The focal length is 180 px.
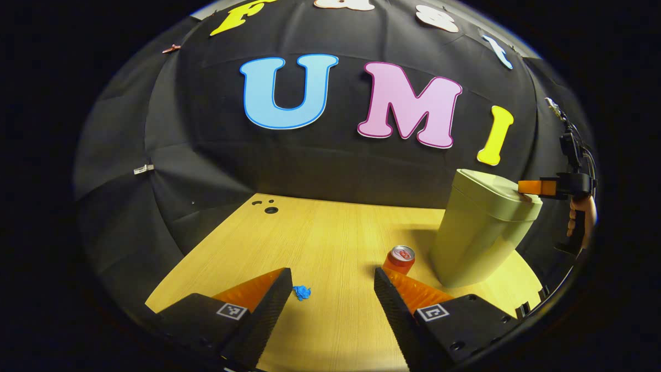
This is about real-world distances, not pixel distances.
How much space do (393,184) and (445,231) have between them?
1.028 ft

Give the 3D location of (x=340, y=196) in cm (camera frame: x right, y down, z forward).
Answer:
(3.9, 4.7, 70.3)

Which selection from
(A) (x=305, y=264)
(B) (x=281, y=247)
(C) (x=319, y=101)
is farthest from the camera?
(C) (x=319, y=101)

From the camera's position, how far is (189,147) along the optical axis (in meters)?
0.568

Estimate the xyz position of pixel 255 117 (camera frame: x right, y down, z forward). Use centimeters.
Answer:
(-26.4, -28.0, 54.4)

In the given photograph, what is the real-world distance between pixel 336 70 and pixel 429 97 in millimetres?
333

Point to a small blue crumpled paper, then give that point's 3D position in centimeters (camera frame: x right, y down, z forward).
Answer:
[302, 291], at (-6.0, 24.7, 30.1)

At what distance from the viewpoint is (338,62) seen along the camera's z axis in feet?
1.472

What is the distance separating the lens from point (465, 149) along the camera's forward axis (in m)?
0.522

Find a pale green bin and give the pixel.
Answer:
(483, 231)

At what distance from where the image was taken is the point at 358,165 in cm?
63.1

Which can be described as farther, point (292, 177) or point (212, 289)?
point (292, 177)

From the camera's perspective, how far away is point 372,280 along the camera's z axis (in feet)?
1.194

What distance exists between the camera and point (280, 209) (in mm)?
663

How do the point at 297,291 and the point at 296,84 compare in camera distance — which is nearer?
the point at 297,291

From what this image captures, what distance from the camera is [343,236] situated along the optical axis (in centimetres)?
53.5

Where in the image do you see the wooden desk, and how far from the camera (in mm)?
(320,231), 549 mm

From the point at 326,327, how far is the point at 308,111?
662mm

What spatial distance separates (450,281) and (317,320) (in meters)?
0.331

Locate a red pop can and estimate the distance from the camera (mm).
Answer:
(400, 259), 298 mm

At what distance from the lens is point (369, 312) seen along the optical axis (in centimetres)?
27.0
